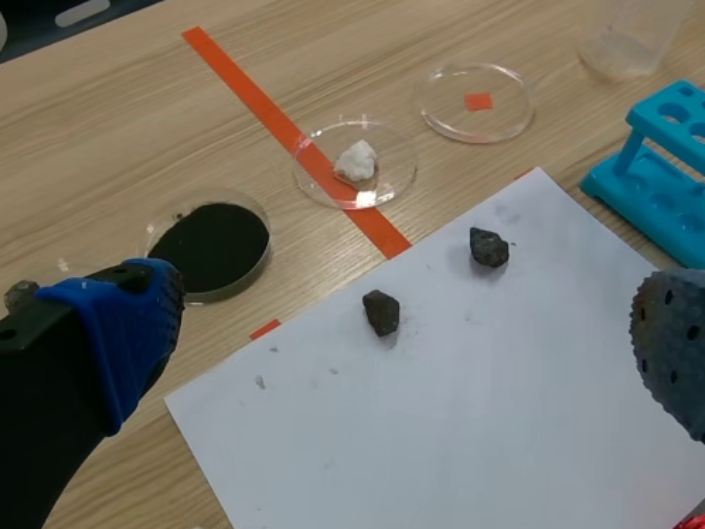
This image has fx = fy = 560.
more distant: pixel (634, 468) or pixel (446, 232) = pixel (446, 232)
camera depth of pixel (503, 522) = 27.2 centimeters
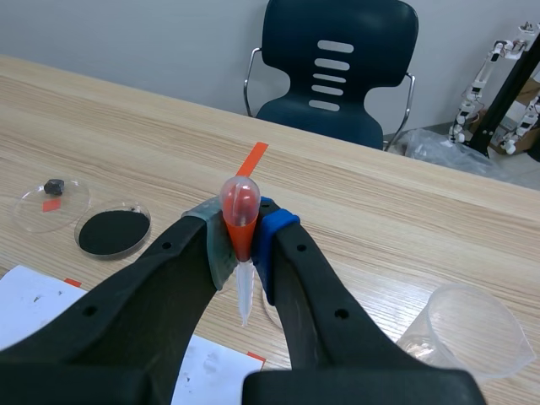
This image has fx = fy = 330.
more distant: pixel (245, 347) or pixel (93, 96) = pixel (93, 96)
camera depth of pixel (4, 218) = 41.2 centimeters
